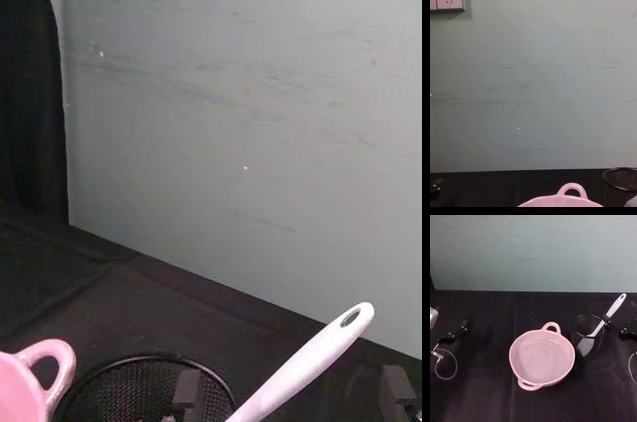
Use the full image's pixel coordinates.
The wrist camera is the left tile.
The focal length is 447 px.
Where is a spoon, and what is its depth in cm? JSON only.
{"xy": [290, 377], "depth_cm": 19.1}
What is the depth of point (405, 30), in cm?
62.5
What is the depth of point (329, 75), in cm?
68.7
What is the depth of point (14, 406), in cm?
27.0
